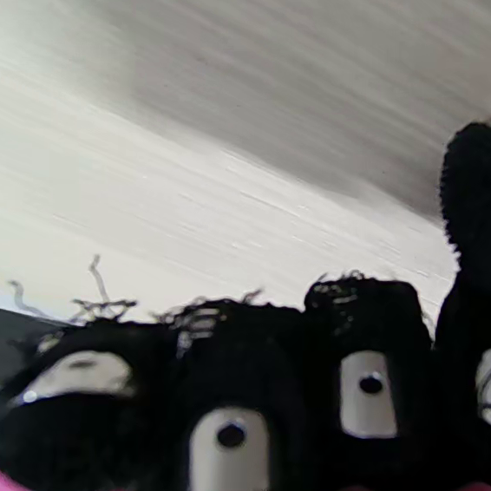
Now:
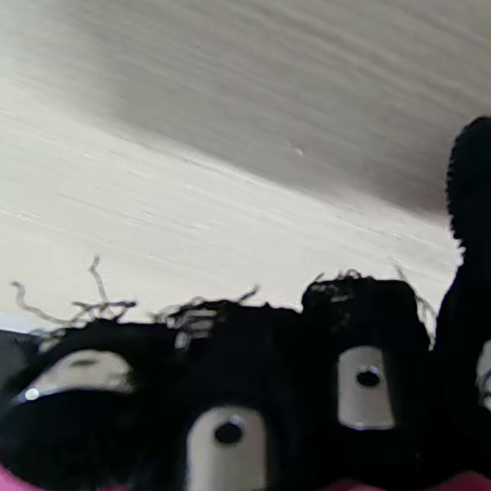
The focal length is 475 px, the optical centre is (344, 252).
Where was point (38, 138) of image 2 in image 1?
[89, 159]
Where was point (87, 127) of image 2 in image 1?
[140, 155]
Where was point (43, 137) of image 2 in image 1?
[94, 159]
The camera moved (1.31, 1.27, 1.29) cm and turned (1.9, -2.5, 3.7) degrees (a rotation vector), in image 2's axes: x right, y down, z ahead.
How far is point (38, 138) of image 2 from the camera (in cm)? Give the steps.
In image 1: (89, 159)
Lens distortion: small
With the camera's turn undone = (89, 159) rotated by (-1.9, 2.5, -3.7) degrees = (112, 193)
Parallax in x = 112 − 38 = 74 px
Pixels from centre = 112 − 344 = -232 px
Depth = (focal length × move right − pixels from centre × move ahead) / parallax = (475 × 1.31 − (-232) × 1.29) / 74 = (622.25 − (-299.28)) / 74 = 921.53 / 74 = 12.5 cm
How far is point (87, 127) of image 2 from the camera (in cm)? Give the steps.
In image 1: (140, 155)
Lens distortion: small
With the camera's turn undone = (140, 155) rotated by (-1.9, 2.5, -3.7) degrees = (160, 185)
Parallax in x = 160 − 87 = 73 px
Pixels from centre = 160 − 344 = -184 px
Depth = (focal length × move right − pixels from centre × move ahead) / parallax = (475 × 1.31 − (-184) × 1.29) / 73 = (622.25 − (-237.36)) / 73 = 859.61 / 73 = 11.8 cm
